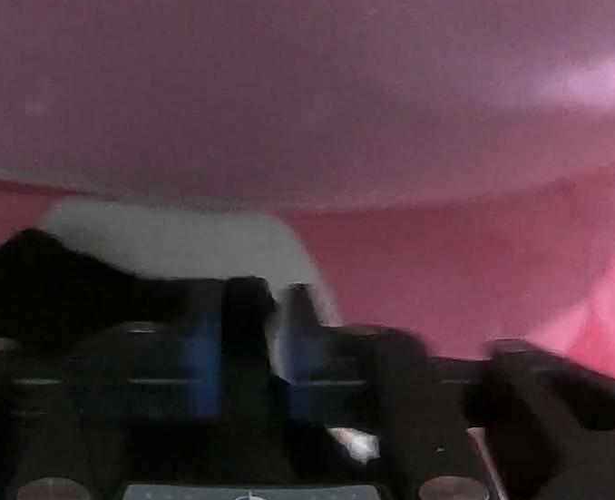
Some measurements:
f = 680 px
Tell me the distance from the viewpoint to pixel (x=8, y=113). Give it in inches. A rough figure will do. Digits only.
3

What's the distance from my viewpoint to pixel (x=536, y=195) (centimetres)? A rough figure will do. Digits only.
24

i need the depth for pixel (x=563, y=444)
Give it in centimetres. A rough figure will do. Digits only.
7

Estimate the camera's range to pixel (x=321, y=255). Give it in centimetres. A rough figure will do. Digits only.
20

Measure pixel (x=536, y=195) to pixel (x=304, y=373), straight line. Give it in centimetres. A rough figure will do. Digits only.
17

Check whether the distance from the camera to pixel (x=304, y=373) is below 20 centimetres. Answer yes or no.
yes

